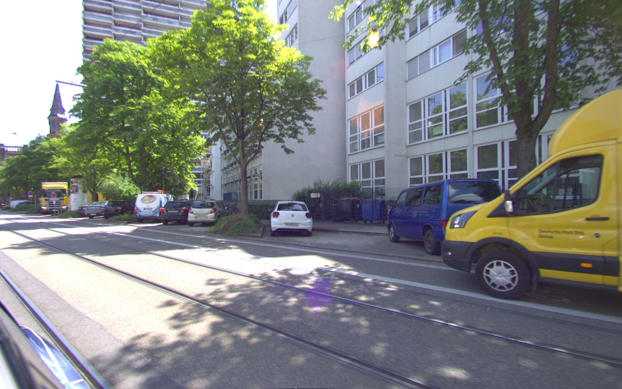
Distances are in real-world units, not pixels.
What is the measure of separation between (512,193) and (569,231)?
82 centimetres

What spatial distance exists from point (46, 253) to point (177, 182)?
23.7 metres

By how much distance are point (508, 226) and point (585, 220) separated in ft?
2.80

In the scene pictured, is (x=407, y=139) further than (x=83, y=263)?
Yes

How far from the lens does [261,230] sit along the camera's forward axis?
1603 cm

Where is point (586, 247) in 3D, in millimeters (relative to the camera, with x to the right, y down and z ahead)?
(3554, 670, 4100)

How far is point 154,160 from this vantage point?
99.3ft

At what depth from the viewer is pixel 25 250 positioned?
10272 mm

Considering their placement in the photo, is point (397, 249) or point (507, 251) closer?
point (507, 251)

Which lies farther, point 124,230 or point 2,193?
point 2,193

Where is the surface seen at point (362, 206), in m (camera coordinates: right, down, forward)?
(3.05, 0.69, 17.63)

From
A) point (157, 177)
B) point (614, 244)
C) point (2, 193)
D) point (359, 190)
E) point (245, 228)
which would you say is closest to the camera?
point (614, 244)

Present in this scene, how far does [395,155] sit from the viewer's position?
22.7m

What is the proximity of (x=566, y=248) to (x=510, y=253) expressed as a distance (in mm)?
672

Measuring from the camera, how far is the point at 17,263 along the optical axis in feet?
26.9

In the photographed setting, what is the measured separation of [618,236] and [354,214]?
14.1 m

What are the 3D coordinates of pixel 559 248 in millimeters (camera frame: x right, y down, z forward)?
(3346, 713, 4269)

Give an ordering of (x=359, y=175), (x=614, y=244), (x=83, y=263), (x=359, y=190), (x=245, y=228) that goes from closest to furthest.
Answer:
(x=614, y=244)
(x=83, y=263)
(x=245, y=228)
(x=359, y=190)
(x=359, y=175)

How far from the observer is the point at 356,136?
26.1 metres

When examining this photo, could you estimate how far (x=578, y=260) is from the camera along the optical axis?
13.6 feet

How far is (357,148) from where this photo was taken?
29.8 meters

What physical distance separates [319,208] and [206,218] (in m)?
6.96

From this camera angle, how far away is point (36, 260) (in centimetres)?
844
